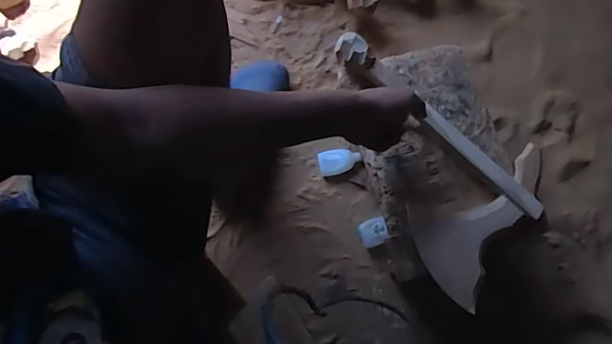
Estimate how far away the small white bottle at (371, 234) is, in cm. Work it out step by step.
Edge pixels: (359, 237), (387, 227)
Real span ≈ 5.1 cm
Span in the image = √((387 - 359)² + (237 - 227)²) = 30 px
Focal length ≈ 460 px
Depth = focal length · real span / span in the image = 460 · 5.1 / 30 = 78.2 cm
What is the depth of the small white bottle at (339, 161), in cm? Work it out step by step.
Edge pixels: (318, 166), (361, 155)
Real span ≈ 8.1 cm
Span in the image = √((361 - 318)² + (166 - 155)²) = 44 px
Depth = focal length · real span / span in the image = 460 · 8.1 / 44 = 84.7 cm
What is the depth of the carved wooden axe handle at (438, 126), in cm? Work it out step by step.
Edge pixels: (338, 37), (536, 219)
Real span ≈ 38.9 cm
Span in the image = √((536 - 338)² + (219 - 37)²) = 269 px
Depth = focal length · real span / span in the image = 460 · 38.9 / 269 = 66.5 cm
